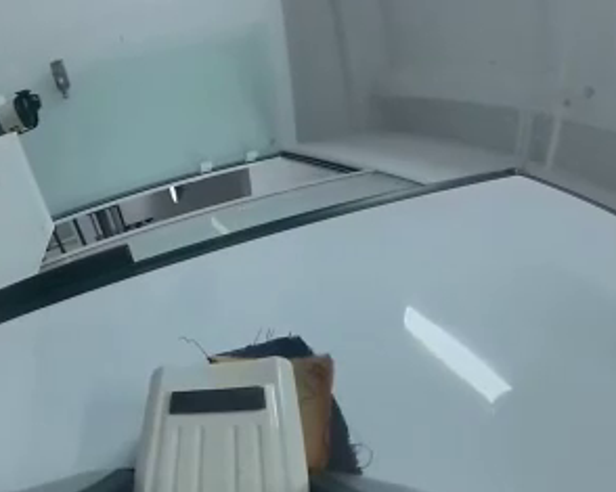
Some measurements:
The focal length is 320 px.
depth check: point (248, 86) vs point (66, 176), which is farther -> Point (248, 86).
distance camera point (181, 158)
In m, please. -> 1.97 meters.
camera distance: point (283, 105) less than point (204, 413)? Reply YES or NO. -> NO.
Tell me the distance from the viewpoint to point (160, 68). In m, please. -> 1.72 meters.
